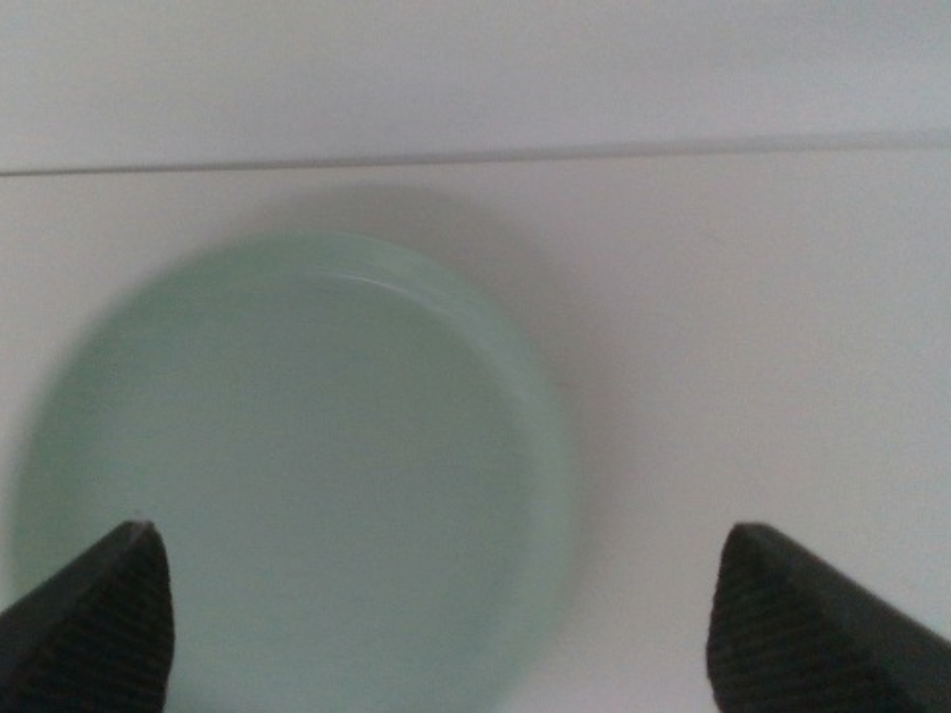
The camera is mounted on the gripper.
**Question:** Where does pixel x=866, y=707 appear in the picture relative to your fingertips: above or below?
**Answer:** below

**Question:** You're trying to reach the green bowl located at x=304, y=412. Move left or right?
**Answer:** left

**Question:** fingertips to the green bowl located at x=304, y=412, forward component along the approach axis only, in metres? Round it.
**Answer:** 0.18

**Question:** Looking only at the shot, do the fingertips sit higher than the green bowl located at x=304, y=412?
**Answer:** no

